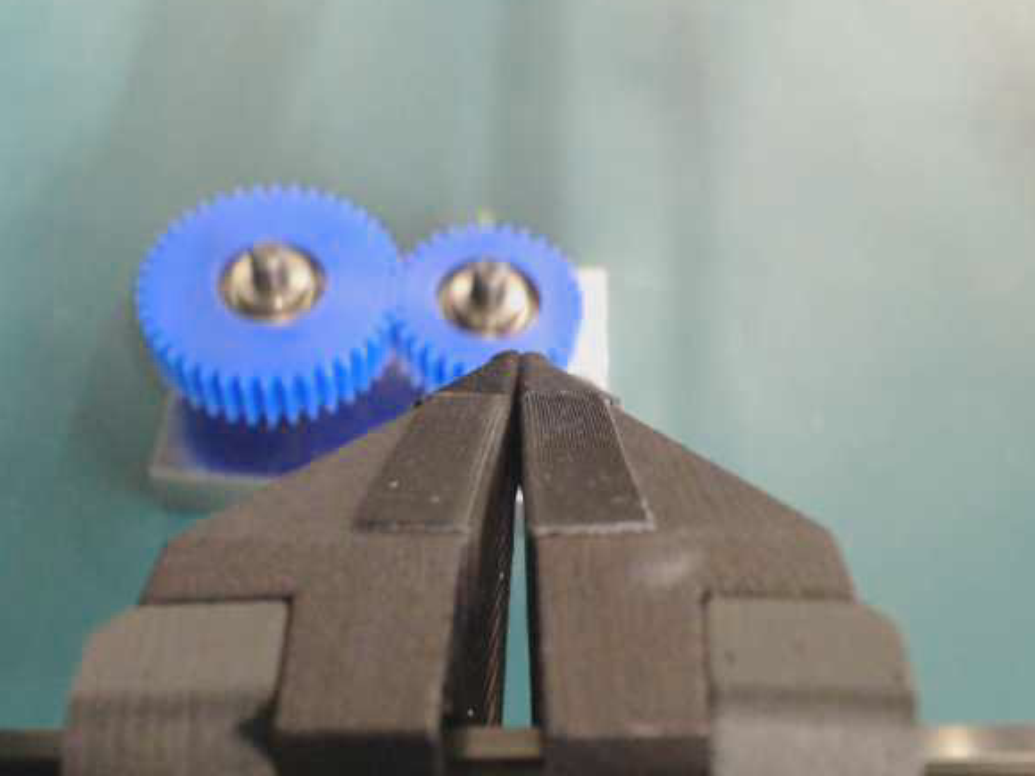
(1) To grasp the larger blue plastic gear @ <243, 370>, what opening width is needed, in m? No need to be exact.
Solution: 0.08
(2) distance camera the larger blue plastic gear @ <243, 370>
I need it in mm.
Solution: 332
